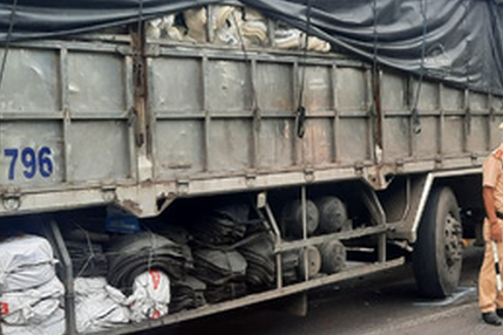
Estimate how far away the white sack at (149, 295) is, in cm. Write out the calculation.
Edges: (149, 270), (149, 319)
Actual size: about 30.2 cm
Apparent size = 319 - 270 = 49 px
Focal length: about 800 px
Distance = focal length * actual size / apparent size = 800 * 30.2 / 49 = 493.1 cm
